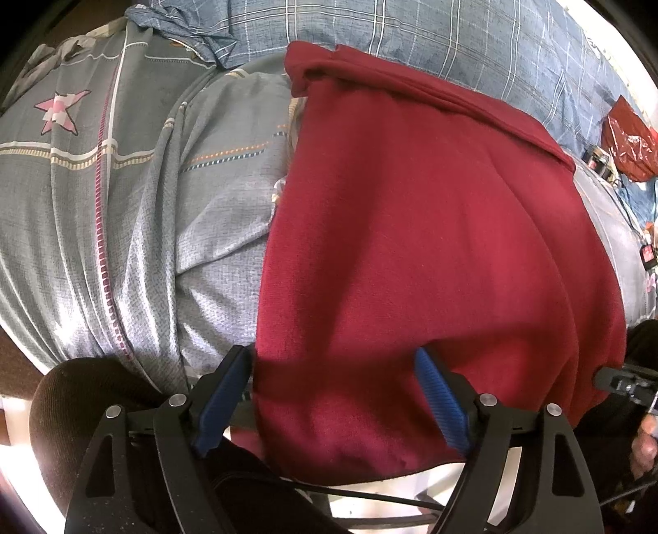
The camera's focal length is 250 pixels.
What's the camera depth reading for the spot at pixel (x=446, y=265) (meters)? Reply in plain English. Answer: In this image, the depth of the spot at pixel (x=446, y=265) is roughly 0.139 m.
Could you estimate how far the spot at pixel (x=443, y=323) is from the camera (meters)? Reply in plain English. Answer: The scene depth at the spot at pixel (x=443, y=323) is 0.127 m.
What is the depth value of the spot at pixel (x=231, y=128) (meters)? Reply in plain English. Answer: The range from the camera to the spot at pixel (x=231, y=128) is 0.186 m.
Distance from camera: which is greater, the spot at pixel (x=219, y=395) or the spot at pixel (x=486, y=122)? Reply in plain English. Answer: Seen from the camera, of the spot at pixel (x=219, y=395) and the spot at pixel (x=486, y=122) the further one is the spot at pixel (x=486, y=122).
